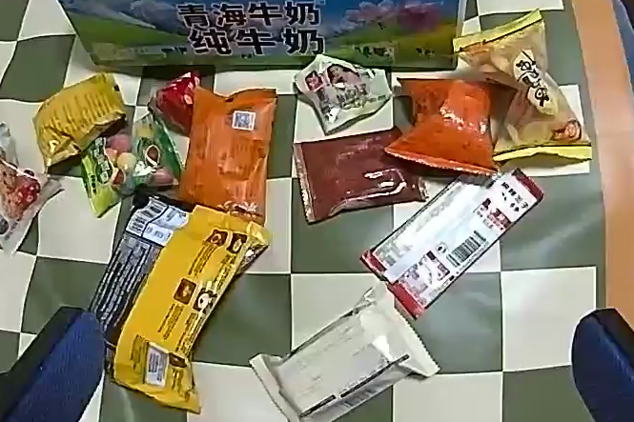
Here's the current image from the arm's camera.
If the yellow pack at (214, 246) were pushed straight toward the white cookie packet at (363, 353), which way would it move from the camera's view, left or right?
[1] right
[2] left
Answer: 1
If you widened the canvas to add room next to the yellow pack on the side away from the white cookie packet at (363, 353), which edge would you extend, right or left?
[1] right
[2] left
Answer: 2
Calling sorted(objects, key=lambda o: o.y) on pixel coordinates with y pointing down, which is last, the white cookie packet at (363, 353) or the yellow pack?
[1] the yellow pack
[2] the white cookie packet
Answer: 2
